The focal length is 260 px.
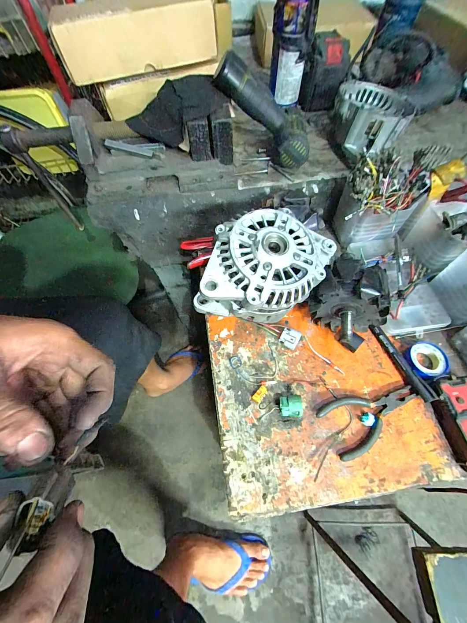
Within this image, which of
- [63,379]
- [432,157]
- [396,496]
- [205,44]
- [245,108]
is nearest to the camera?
[63,379]

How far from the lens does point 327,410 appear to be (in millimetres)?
333

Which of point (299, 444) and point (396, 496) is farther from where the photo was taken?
point (396, 496)

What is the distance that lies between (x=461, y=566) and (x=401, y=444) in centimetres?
11.0

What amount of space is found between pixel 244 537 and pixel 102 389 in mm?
715

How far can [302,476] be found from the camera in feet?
1.014

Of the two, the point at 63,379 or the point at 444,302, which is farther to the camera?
the point at 444,302

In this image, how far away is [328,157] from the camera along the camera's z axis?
0.492m

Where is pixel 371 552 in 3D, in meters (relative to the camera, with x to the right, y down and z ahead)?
(0.352, 0.615, 0.653)

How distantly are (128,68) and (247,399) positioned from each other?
0.690m

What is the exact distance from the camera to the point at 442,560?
24.8cm

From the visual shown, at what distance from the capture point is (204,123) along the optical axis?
15.01 inches

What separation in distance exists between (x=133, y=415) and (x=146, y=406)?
0.156 feet

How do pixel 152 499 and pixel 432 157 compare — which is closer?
pixel 432 157

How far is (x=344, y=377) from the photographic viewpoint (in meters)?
0.364

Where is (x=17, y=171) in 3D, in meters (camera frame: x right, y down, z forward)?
(-0.653, -0.423, 0.775)

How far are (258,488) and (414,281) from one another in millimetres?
374

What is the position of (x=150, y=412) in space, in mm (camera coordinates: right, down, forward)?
(-260, 315, 803)

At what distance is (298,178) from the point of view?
1.517 ft

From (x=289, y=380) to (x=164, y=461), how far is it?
1.894 ft

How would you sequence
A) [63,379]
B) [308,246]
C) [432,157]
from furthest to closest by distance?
[432,157], [308,246], [63,379]

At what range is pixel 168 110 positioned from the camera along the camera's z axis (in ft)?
1.361

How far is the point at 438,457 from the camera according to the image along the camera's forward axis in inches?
12.44
